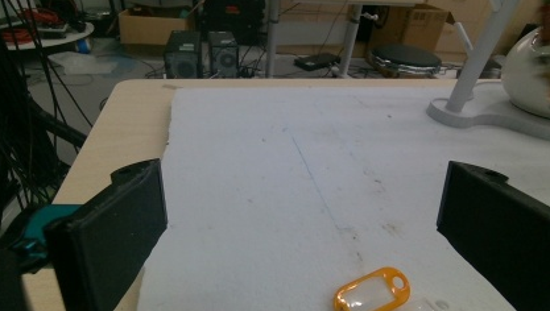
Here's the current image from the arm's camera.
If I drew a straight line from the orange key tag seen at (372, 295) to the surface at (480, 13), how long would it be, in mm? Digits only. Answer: 3167
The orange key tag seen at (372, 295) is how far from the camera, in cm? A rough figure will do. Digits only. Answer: 17
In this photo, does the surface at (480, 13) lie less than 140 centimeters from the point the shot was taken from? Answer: no
